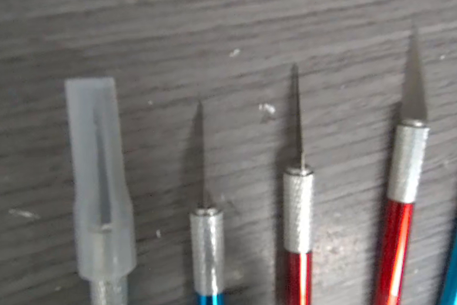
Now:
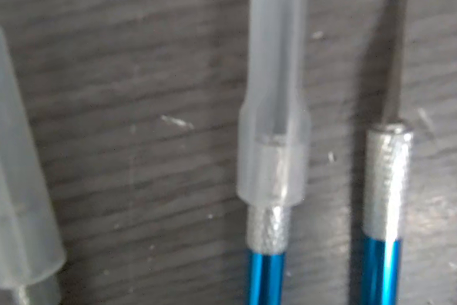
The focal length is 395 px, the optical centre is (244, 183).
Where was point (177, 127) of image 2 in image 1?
[24, 218]
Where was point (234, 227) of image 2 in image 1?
[80, 296]
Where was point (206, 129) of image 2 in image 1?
[51, 218]
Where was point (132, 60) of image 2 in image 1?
out of view
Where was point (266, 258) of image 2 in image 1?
out of view
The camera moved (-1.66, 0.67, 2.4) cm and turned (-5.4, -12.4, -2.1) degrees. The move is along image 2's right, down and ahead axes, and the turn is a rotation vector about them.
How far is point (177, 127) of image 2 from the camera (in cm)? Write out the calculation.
Same point in image 1: (24, 218)
Lens distortion: small
With the camera's turn undone = (24, 218) rotated by (5.4, 12.4, 2.1) degrees = (125, 173)
Disparity in x = 125 - 177 = -52 px
Pixels from centre = 125 - 244 = -119 px
Depth = (focal length × move right - pixels from centre × move ahead) / disparity = (395 × (-1.66) - (-119) × 2.4) / (-52) = (-655.7 - (-285.6)) / (-52) = -370.1 / (-52) = 7.1 cm
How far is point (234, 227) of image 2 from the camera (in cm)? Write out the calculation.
Same point in image 1: (80, 296)
Lens distortion: small, but non-square pixels can throw off triangulation
Depth by eye ≈ 7.9 cm
